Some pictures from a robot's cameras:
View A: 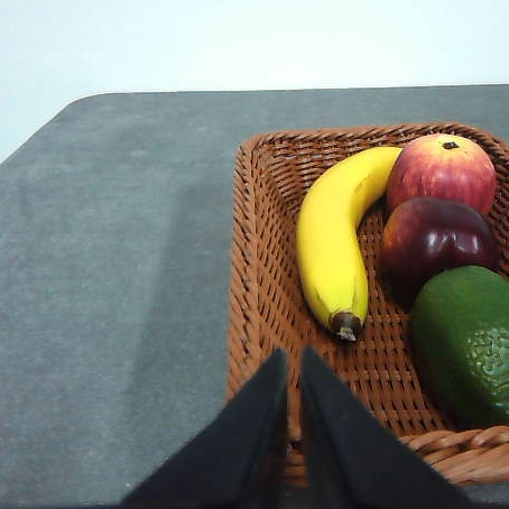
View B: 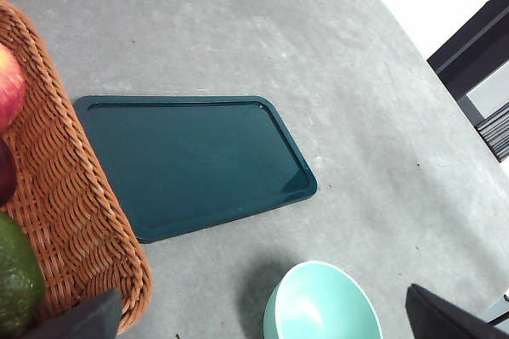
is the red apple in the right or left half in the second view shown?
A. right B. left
B

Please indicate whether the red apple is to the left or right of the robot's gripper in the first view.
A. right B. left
A

